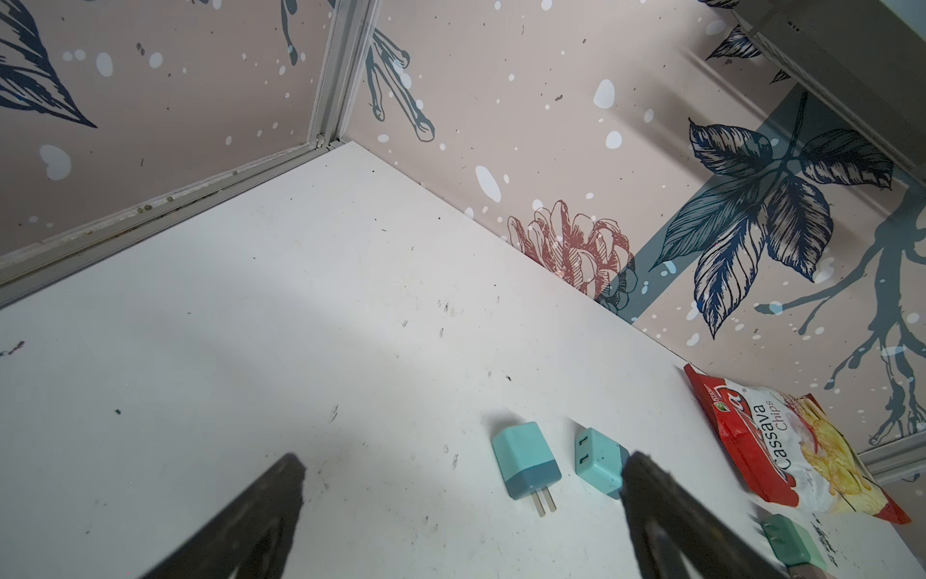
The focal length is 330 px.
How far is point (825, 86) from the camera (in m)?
0.30
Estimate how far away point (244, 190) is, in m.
0.33
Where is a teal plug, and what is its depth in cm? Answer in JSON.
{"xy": [525, 459], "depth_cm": 25.4}
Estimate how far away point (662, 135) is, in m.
0.47
